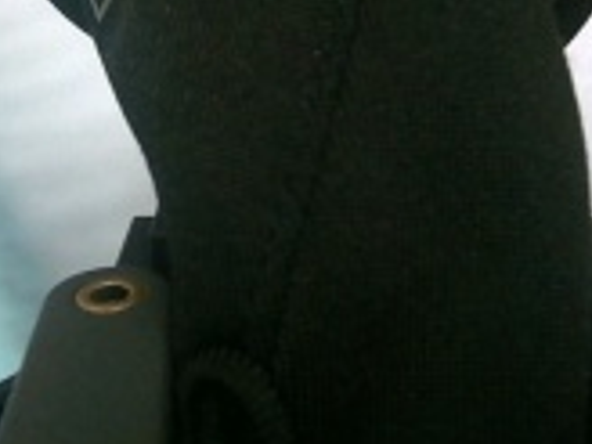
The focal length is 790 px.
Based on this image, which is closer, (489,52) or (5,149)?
(489,52)

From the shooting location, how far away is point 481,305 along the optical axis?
69 millimetres

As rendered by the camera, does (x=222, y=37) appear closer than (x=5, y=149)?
Yes

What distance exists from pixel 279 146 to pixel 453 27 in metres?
0.018

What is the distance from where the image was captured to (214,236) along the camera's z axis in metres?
0.071

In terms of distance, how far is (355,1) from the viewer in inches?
2.67

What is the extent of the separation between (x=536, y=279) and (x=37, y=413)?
0.044 metres

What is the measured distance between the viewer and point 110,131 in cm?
23.7

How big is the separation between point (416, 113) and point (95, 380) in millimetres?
36

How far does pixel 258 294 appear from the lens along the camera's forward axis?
6.9cm

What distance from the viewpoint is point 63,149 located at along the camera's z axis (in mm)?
236

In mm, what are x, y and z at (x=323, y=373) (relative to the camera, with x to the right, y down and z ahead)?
(2, 13, 69)

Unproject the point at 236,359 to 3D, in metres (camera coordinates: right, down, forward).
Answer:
(-0.005, 0.012, 0.069)

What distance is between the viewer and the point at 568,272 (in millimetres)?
71

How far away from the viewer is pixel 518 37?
0.069 meters

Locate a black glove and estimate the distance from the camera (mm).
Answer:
(362, 74), 68 mm
